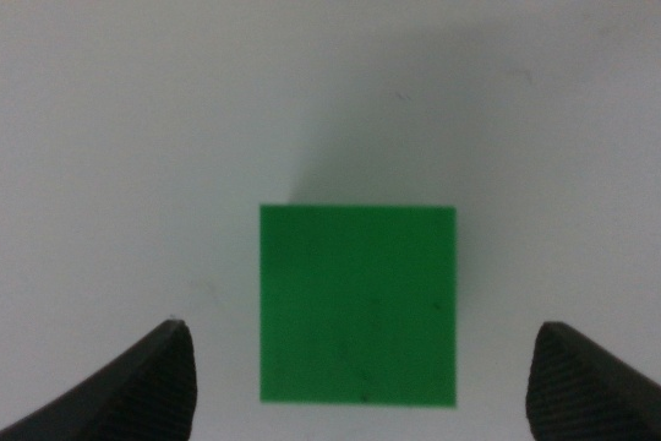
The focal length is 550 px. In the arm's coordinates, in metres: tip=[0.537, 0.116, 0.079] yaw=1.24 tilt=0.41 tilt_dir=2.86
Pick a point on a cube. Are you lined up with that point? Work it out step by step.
Cube: at (356, 304)
Spot straight below the gripper: (353, 360)
Offset right in the picture ≈ 0.001 m
Offset up in the picture ≈ 0.014 m
Picture right, in the arm's axes = (cos(yaw), sin(yaw)) = (cos(1.24), sin(1.24)) = (0.325, 0.946)
Picture up, in the arm's axes = (-sin(yaw), cos(yaw)) = (-0.946, 0.325)
Move = offset right × picture right + offset up × picture up = 0.001 × (0.325, 0.946) + 0.014 × (-0.946, 0.325) = (-0.013, 0.005) m
Target = tip + move = (0.537, 0.116) + (-0.013, 0.005) = (0.524, 0.121) m
Length of the move = √((-0.013)² + 0.005²) = 0.014 m
Lined up (within 0.02 m)? 0.014 < 0.02, so yes
